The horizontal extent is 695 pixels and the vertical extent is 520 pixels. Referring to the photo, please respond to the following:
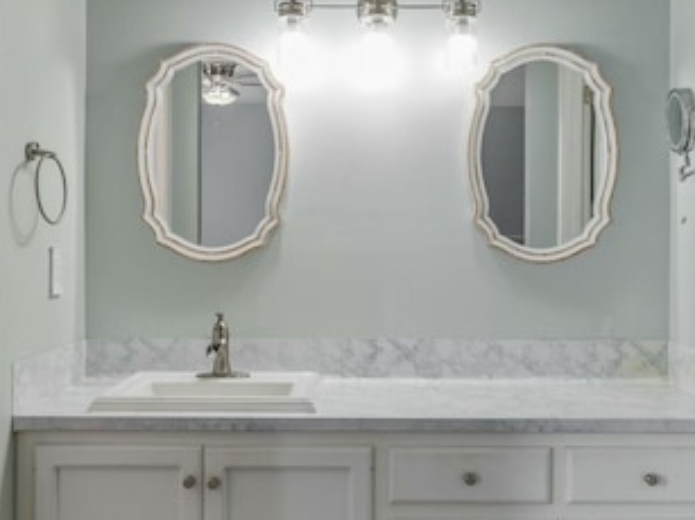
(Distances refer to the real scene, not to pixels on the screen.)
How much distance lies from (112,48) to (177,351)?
992 mm

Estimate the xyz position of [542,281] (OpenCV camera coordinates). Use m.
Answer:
(0.63, 0.07, 2.90)

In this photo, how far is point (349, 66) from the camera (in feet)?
9.57

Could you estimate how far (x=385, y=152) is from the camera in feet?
9.59

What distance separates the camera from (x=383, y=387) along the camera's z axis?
2.76 meters

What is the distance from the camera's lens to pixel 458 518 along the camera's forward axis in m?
2.31

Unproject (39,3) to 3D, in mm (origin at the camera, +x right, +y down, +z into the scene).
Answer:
(-840, -703, 2490)

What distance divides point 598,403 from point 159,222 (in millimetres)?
1444

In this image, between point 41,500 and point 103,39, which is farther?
point 103,39

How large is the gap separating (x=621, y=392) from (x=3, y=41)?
6.38ft

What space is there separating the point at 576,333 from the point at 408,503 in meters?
0.91

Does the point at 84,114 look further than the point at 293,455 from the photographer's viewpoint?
Yes

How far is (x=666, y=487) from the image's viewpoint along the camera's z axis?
2.30m

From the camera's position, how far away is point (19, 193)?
236cm

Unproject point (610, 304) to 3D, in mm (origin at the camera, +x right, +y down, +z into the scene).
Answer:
(845, 141, 2897)

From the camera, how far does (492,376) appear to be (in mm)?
2897

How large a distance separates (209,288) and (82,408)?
2.11 feet

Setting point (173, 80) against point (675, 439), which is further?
point (173, 80)

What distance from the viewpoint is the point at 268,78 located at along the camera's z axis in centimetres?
288

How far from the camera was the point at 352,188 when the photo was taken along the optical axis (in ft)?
9.60

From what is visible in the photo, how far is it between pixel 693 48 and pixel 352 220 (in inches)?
45.8
